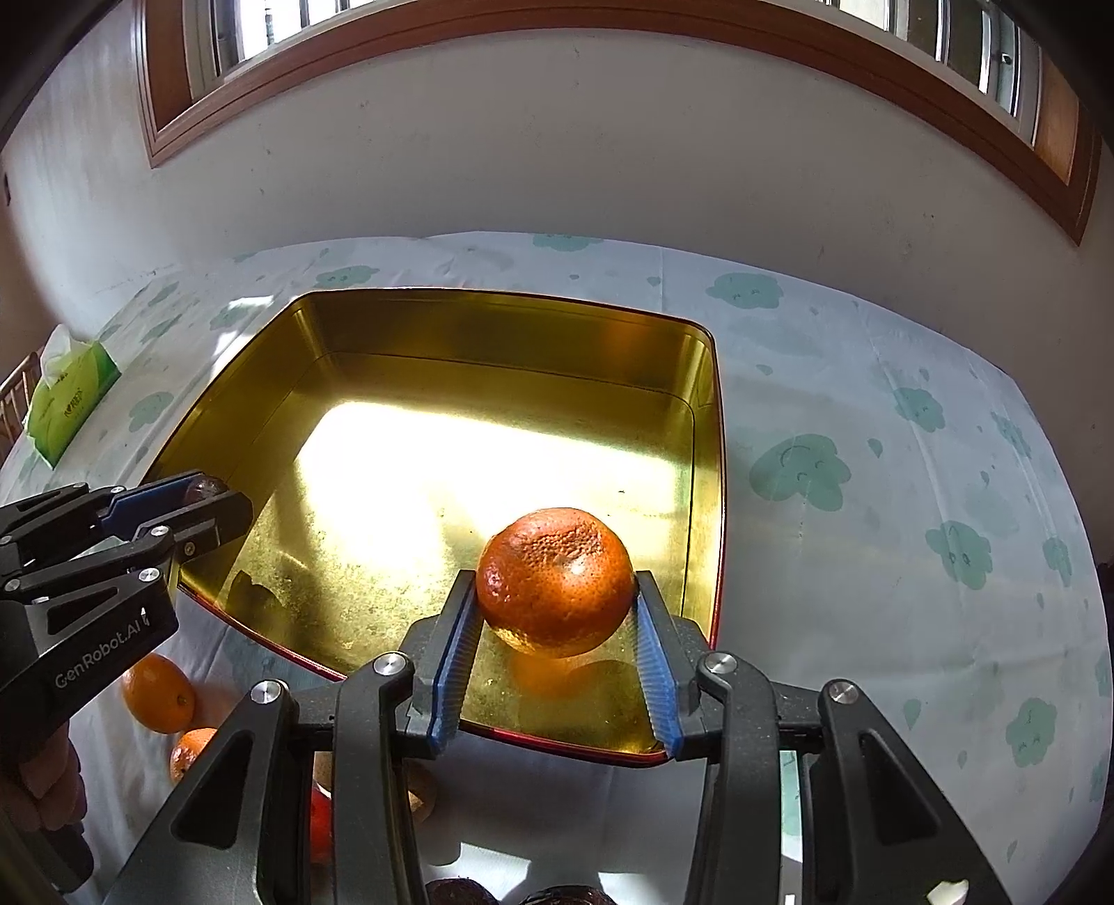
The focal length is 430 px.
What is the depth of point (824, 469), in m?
0.192
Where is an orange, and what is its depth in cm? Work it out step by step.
Pixel: (555, 576)
Edges: (491, 628), (619, 540)
Size in pixels = sqrt((619 - 491)^2 + (628 - 540)^2) = 155 px
Real size: about 3.9 cm
Distance from the camera = focal length * real size / size in pixels = 430 * 3.9 / 155 = 10.8 cm
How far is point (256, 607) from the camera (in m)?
0.147
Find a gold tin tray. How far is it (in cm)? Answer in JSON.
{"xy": [384, 429], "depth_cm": 20.8}
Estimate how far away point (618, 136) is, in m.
0.350
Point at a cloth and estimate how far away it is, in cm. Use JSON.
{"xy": [906, 541], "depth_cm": 16.4}
